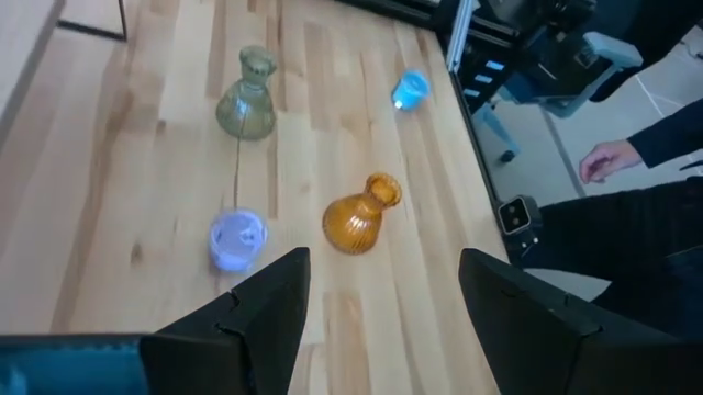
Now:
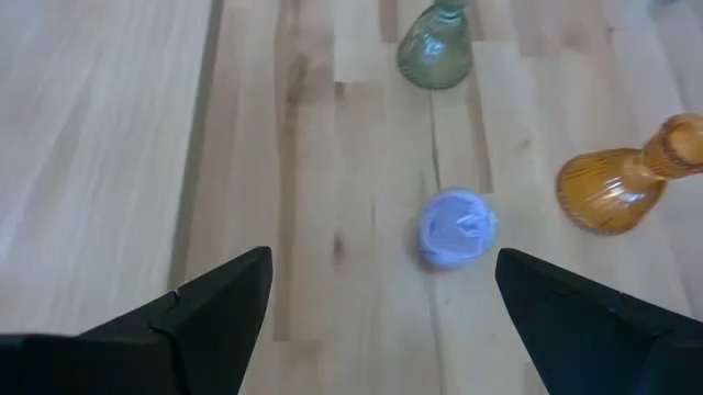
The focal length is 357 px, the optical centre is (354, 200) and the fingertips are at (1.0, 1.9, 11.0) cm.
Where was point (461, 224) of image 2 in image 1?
[242, 235]
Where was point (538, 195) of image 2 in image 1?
[310, 225]
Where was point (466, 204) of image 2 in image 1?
[248, 221]
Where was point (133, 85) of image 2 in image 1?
out of view
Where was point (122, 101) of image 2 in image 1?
out of view
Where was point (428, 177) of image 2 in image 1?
[228, 203]
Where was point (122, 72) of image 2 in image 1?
out of view
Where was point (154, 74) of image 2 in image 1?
out of view
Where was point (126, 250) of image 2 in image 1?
out of view
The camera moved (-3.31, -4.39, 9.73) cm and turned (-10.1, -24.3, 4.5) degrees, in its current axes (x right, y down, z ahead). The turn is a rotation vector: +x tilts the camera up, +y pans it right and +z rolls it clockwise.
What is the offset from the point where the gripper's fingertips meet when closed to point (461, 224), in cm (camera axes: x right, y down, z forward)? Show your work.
Same point in image 1: (242, 235)
Lens distortion: small
Corrected for the turn = (242, 235) rotated by (10.1, 24.3, -4.5) degrees = (398, 173)
Shift in x = 398 − 461 = -63 px
Pixels from centre = 398 − 354 = 44 px
Depth = (focal length × move right − pixels from centre × move ahead) / shift = (357 × (-3.31) − 44 × 9.73) / (-63) = (-1181.67 − 428.12) / (-63) = -1609.79 / (-63) = 25.6 cm
Right of the camera = (x − centre x) × depth / focal length = (461 − 354) × 25.6 / 357 = 7.7 cm
Down from the camera = (y − centre y) × depth / focal length = (224 − 200) × 25.6 / 357 = 1.7 cm
From the fingertips = (right, down, depth) − fingertips = (7.7, 1.7, 25.6) − (1.0, 1.9, 11.0) = (6.7, -0.2, 14.6) cm
Between the fingers? no
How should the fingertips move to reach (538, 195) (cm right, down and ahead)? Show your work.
Same point in image 1: (310, 225)
Lens distortion: small
Corrected for the turn = (310, 225) rotated by (10.1, 24.3, -4.5) degrees = (465, 158)
Shift in x = 465 − 538 = -73 px
Pixels from centre = 465 − 354 = 111 px
Depth = (focal length × move right − pixels from centre × move ahead) / shift = (357 × (-3.31) − 111 × 9.73) / (-73) = (-1181.67 − 1080.03) / (-73) = -2261.7 / (-73) = 31.0 cm
Right of the camera = (x − centre x) × depth / focal length = (538 − 354) × 31.0 / 357 = 16.0 cm
Down from the camera = (y − centre y) × depth / focal length = (195 − 200) × 31.0 / 357 = -0.4 cm
From the fingertips = (right, down, depth) − fingertips = (16.0, -0.4, 31.0) − (1.0, 1.9, 11.0) = (15.0, -2.3, 20.0) cm
Between the fingers? no
